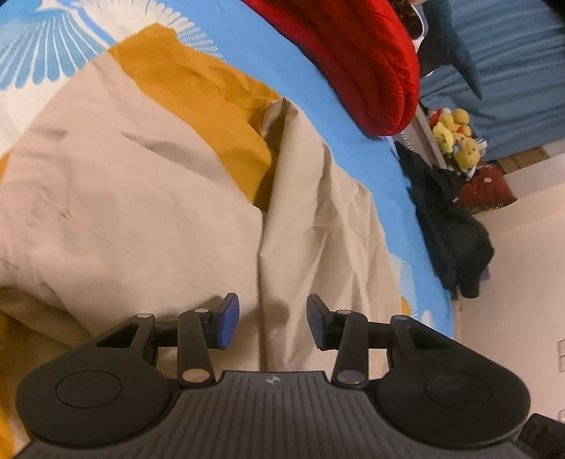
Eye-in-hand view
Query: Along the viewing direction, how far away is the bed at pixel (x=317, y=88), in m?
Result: 0.494
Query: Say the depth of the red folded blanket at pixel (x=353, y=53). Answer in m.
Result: 0.459
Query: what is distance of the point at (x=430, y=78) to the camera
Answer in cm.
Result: 131.7
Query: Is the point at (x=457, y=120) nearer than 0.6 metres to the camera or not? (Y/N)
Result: N
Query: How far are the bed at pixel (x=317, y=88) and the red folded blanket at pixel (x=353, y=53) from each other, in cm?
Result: 12.4
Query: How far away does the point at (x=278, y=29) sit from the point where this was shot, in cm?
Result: 45.6
